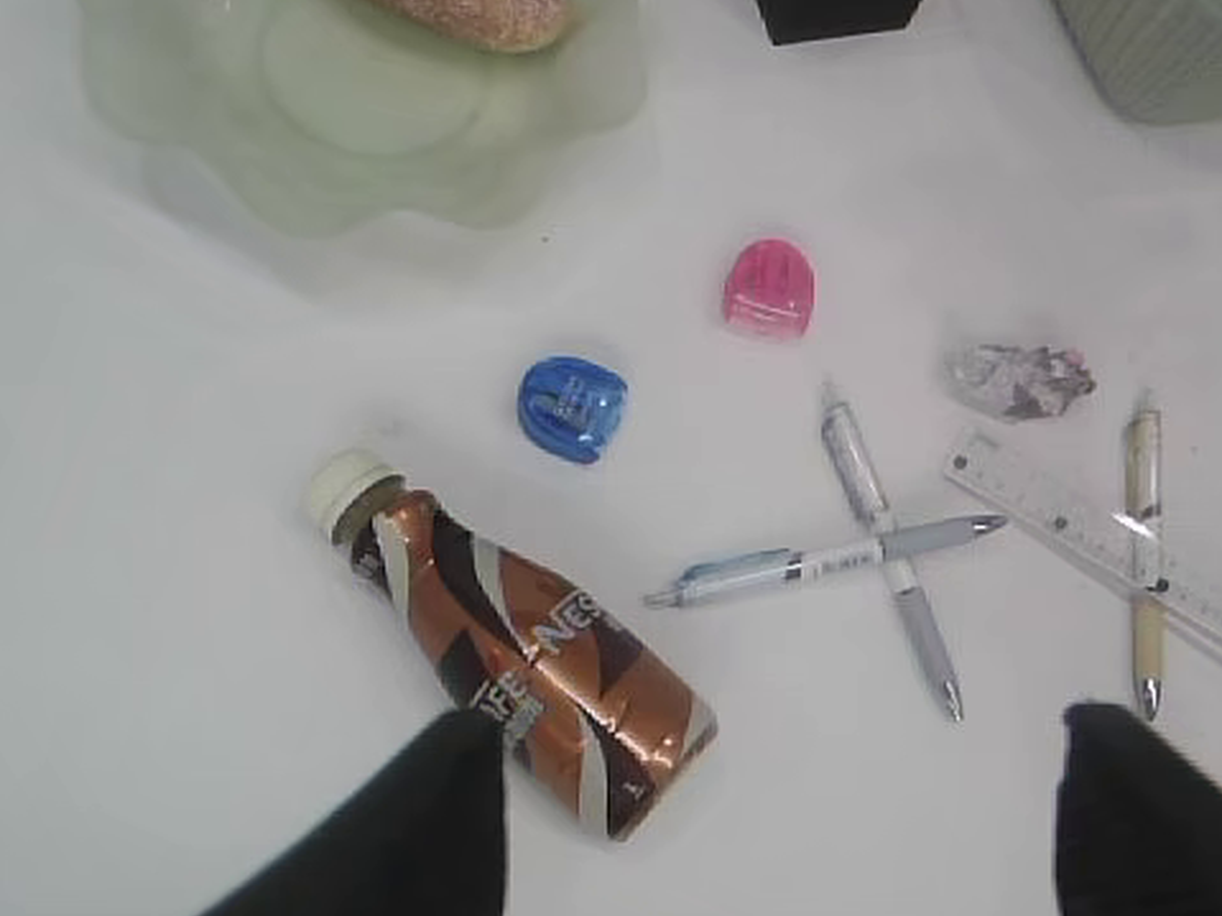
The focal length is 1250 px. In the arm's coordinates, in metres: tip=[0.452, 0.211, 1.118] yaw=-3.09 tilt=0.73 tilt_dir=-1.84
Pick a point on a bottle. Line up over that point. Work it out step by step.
Bottle: pixel (598, 718)
Spot straight below the gripper: (502, 852)
Gap right in the picture ≈ 0.023 m
Gap up in the picture ≈ 0.041 m
Picture right, in the arm's axes = (cos(yaw), sin(yaw)) = (cos(-3.09), sin(-3.09)) = (-0.999, -0.052)
Picture up, in the arm's axes = (-sin(yaw), cos(yaw)) = (0.052, -0.999)
Move = gap right * picture right + gap up * picture up = 0.023 * (-0.999, -0.052) + 0.041 * (0.052, -0.999) = (-0.021, -0.042) m
Goal = tip + move = (0.452, 0.211) + (-0.021, -0.042) = (0.431, 0.169) m
Distance to move = sqrt((-0.021)^2 + (-0.042)^2) = 0.047 m
Lined up already (within 0.02 m)? 0.047 >= 0.02, so no
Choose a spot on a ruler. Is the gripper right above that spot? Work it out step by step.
Ruler: pixel (1093, 534)
Spot straight below the gripper: (502, 852)
Gap right in the picture ≈ 0.242 m
Gap up in the picture ≈ 0.133 m
Picture right, in the arm's axes = (cos(yaw), sin(yaw)) = (cos(-3.09), sin(-3.09)) = (-0.999, -0.052)
Picture up, in the arm's axes = (-sin(yaw), cos(yaw)) = (0.052, -0.999)
Move = gap right * picture right + gap up * picture up = 0.242 * (-0.999, -0.052) + 0.133 * (0.052, -0.999) = (-0.235, -0.145) m
Goal = tip + move = (0.452, 0.211) + (-0.235, -0.145) = (0.217, 0.066) m
Distance to move = sqrt((-0.235)^2 + (-0.145)^2) = 0.276 m
Lined up (within 0.02 m)? 0.276 >= 0.02, so no
